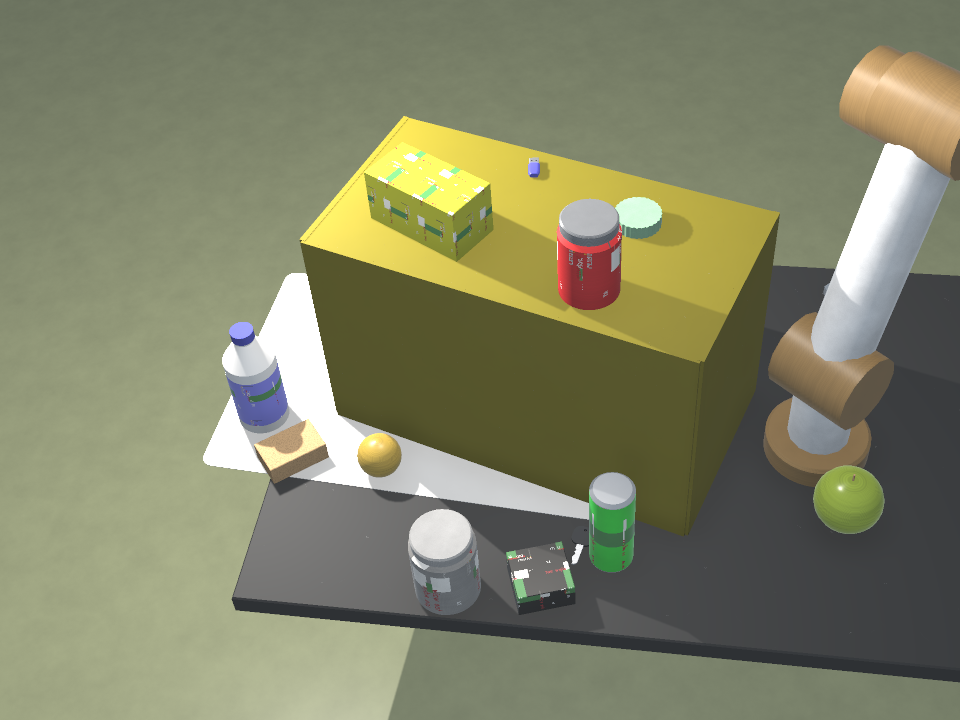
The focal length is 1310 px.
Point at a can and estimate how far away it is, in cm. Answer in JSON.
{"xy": [611, 521], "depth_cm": 149.3}
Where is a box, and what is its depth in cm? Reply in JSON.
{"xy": [429, 201], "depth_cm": 146.8}
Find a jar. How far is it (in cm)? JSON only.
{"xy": [589, 254], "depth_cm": 136.9}
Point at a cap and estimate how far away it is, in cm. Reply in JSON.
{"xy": [639, 217], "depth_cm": 151.1}
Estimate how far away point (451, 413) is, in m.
1.645
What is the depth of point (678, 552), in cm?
158.7
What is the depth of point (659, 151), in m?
3.192
